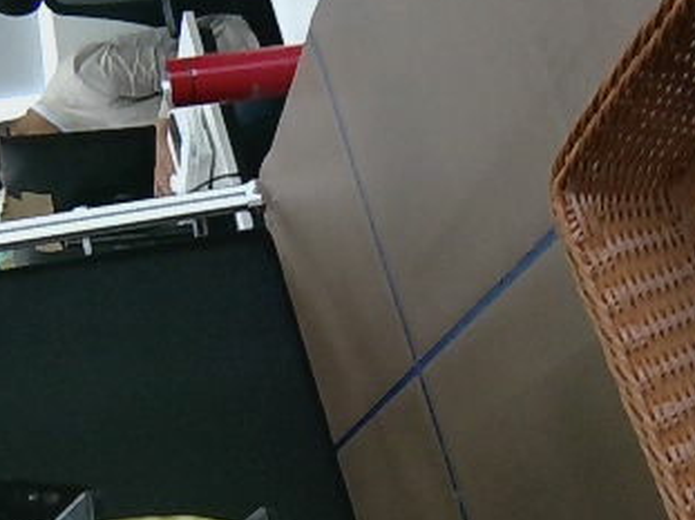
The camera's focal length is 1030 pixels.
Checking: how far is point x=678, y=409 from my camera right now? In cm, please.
Roughly 54.1 cm from the viewpoint.
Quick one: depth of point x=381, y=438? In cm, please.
120.4 cm.
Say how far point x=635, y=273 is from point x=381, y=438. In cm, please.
67.6 cm
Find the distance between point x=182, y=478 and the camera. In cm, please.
136.6 cm, roughly.
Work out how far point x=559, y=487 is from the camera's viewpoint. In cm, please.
Roughly 78.9 cm.
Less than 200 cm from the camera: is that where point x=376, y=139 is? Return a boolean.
true
